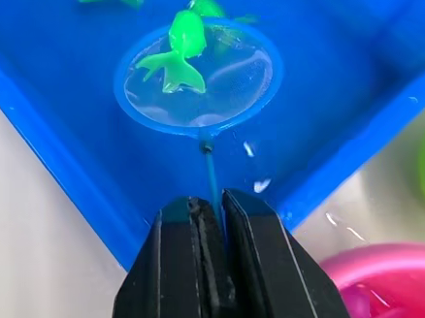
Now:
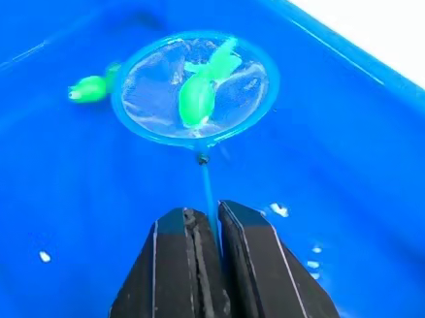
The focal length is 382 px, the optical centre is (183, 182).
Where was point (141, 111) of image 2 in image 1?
moved
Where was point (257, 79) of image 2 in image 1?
moved
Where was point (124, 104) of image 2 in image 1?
moved
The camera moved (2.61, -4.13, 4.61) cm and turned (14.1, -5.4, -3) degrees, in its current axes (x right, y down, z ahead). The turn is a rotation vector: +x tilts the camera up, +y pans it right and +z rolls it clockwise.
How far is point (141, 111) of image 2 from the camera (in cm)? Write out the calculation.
In image 1: it moved, so can't triangulate
Estimated depth ≈ 16.9 cm
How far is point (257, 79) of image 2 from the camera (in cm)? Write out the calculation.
In image 1: it moved, so can't triangulate
Estimated depth ≈ 16.1 cm
